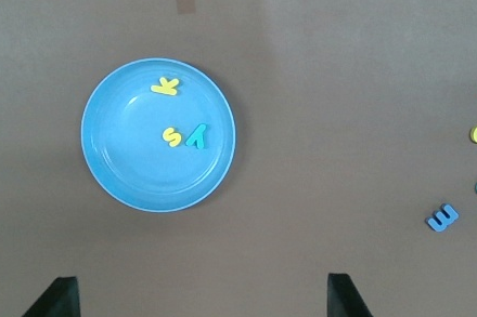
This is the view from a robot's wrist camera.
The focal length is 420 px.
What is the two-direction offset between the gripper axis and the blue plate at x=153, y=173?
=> It's 3.8in left and 1.5in down.
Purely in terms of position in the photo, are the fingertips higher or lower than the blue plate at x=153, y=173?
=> The fingertips are lower in the photo.
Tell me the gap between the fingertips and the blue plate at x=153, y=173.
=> Around 16.0in to the blue plate at x=153, y=173.
